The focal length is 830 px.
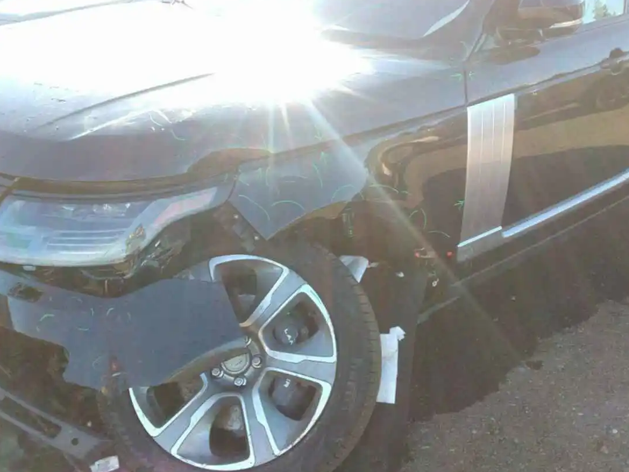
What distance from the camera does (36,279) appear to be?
2.24m

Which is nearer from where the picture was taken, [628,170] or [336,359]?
[336,359]

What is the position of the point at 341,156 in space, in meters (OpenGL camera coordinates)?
(0.08, 0.24, -2.50)

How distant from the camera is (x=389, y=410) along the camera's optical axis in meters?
2.71

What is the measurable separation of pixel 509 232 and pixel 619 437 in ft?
2.82

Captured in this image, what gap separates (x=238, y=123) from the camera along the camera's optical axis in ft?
7.63

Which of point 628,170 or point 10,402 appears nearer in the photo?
point 10,402

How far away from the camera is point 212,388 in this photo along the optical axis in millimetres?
2475

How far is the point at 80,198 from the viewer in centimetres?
221

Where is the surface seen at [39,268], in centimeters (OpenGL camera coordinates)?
(-71, -8, -222)

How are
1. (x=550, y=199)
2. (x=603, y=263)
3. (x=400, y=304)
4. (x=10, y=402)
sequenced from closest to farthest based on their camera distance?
(x=10, y=402) → (x=400, y=304) → (x=550, y=199) → (x=603, y=263)

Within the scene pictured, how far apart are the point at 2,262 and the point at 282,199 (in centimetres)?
75

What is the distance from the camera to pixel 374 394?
2.53 metres

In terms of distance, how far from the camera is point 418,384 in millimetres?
3309

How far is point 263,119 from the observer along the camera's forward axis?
2369mm

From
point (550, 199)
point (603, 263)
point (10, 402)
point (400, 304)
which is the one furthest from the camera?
point (603, 263)

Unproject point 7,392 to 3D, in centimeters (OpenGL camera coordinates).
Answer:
(-83, -42, -234)

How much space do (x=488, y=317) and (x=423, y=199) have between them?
124 centimetres

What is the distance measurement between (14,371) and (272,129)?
0.98 metres

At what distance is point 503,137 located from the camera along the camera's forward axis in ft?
9.87

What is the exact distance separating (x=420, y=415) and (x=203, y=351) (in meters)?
1.20

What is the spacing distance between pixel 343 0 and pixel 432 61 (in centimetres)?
59
